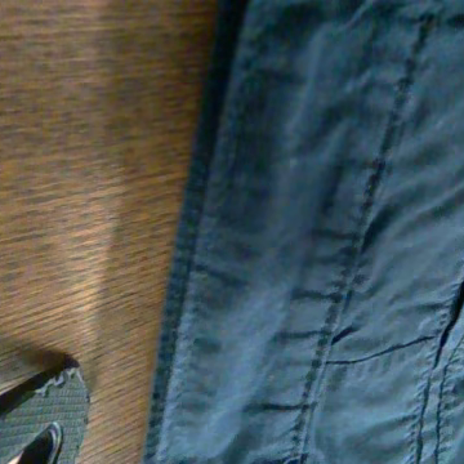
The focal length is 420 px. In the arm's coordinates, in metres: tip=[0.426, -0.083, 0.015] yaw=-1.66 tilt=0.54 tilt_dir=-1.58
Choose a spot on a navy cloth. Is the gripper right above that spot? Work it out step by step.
Navy cloth: pixel (442, 218)
Where the gripper would land: (243, 325)
Gap right in the image: about 0.076 m
Gap up in the image: about 0.016 m
Image right, in the arm's axes = (cos(yaw), sin(yaw)) = (cos(-1.66), sin(-1.66)) = (-0.089, -0.996)
Image up, in the arm's axes = (-sin(yaw), cos(yaw)) = (0.996, -0.089)
Move = gap right * image right + gap up * image up = 0.076 * (-0.089, -0.996) + 0.016 * (0.996, -0.089) = (0.009, -0.077) m
New position = tip + move = (0.426, -0.083) + (0.009, -0.077) = (0.435, -0.160) m
Length of the move = sqrt(0.009^2 + (-0.077)^2) = 0.078 m
Lined up (within 0.02 m)? 0.078 >= 0.02, so no
